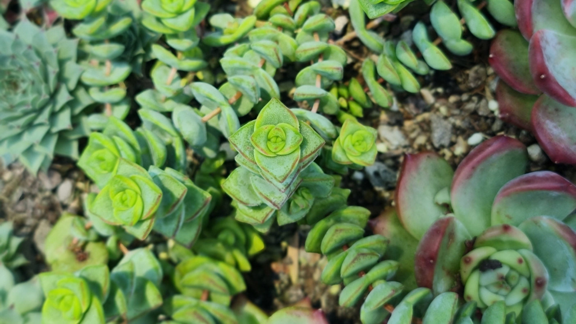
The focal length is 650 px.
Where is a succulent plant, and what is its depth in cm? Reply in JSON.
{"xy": [208, 280], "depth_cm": 25.8}
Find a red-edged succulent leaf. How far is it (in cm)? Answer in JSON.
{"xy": [485, 180], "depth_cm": 24.5}
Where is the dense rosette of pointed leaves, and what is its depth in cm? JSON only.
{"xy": [503, 270], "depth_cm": 22.6}
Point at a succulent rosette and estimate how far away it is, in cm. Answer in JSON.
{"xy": [276, 168], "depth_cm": 19.9}
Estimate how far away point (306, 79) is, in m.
0.254
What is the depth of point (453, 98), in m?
0.283
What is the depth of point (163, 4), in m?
0.244
